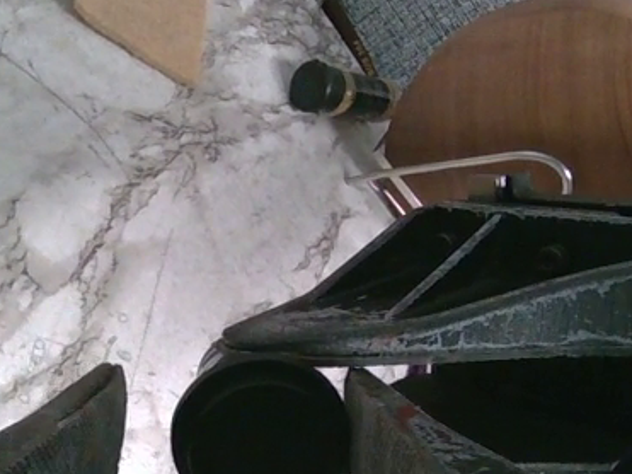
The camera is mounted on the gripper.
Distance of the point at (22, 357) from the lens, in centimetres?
31.5

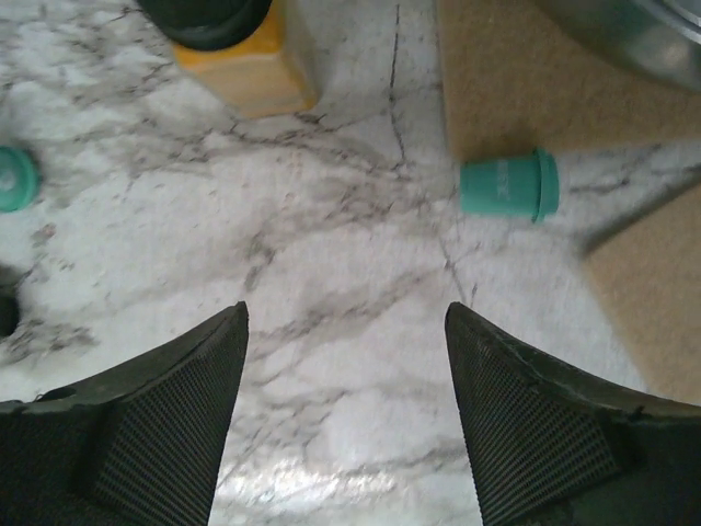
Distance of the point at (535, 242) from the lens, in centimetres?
22.9

